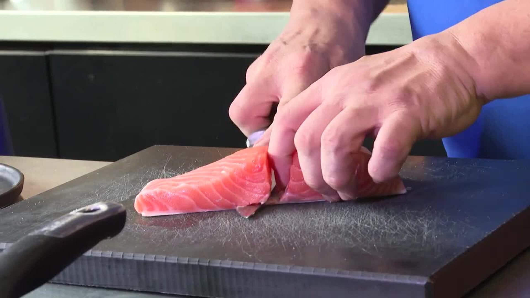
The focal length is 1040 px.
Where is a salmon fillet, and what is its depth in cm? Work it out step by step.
Pixel: (244, 186)
Edge pixels: (136, 196), (399, 177)
Size in the image = √((399 - 136)² + (196 - 177)²) = 264 px
Physical size ≈ 22.0 cm
Depth = focal length × physical size / size in the image = 1040 × 22.0 / 264 = 86.7 cm
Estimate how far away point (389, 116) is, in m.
0.789
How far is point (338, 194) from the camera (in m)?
0.863
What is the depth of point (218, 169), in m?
0.903
